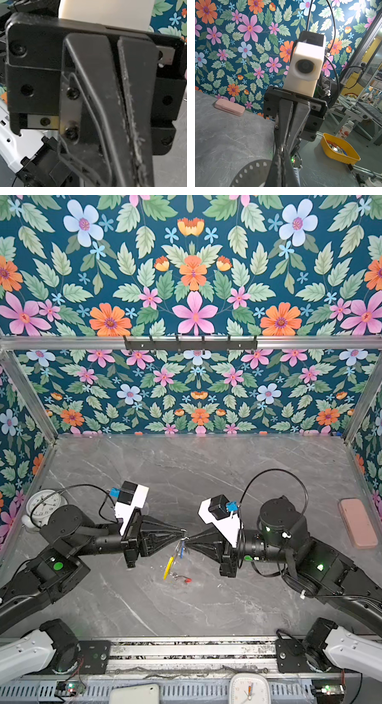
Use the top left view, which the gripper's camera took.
If you stretched a string from the surface at column 96, row 10 straight to the surface at column 37, row 6, how long would it be?
(a) 0.162 m (b) 0.074 m
b
What's the range from the camera to the surface at column 39, row 18?
(a) 0.139 m (b) 0.296 m
a
Find the distance between the surface at column 165, row 137 and the camera.
(a) 0.093 m (b) 0.160 m
b
how far past the surface at column 146, row 117 is the surface at column 37, row 6, depth-wise
(a) 0.225 m (b) 0.052 m (c) 0.468 m (d) 0.108 m
d
